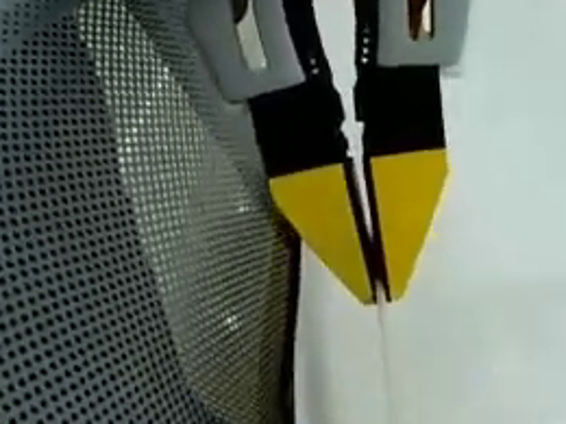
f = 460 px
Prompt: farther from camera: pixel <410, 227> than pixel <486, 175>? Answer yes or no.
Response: No.

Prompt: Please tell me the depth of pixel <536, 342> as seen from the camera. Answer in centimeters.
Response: About 17cm.

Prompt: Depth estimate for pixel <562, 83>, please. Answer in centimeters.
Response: About 33cm.

